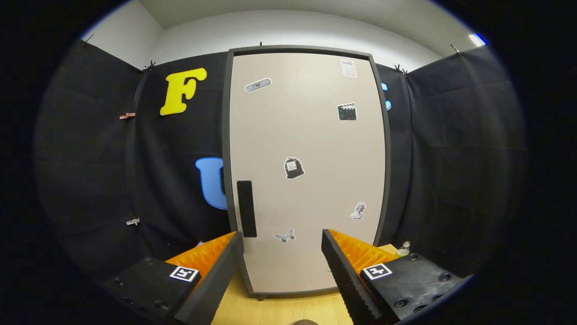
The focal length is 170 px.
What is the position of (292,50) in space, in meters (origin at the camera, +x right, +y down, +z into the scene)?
(0.014, -0.316, 0.339)

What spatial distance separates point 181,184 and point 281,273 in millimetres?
724

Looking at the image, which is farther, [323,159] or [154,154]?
[154,154]

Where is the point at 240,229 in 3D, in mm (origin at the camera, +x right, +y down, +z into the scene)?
(-110, 177, 354)

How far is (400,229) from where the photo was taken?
902mm

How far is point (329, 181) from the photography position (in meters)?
0.356

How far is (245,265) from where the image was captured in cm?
36.7

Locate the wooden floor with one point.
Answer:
(268, 315)

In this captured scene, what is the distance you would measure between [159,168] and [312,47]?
0.952 m

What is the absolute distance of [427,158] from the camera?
759 mm

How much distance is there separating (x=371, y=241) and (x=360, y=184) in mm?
196

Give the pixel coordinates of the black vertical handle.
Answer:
(246, 208)

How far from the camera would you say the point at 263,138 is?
1.135 feet

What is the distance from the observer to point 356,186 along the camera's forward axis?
35.8 cm

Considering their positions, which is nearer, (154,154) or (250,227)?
(250,227)

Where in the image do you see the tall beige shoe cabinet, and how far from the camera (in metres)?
(304, 174), 0.353 metres

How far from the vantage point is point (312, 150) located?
1.149ft

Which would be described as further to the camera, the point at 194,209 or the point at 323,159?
the point at 194,209

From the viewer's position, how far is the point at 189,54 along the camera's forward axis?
0.817 metres

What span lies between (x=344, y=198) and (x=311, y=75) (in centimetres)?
32.6
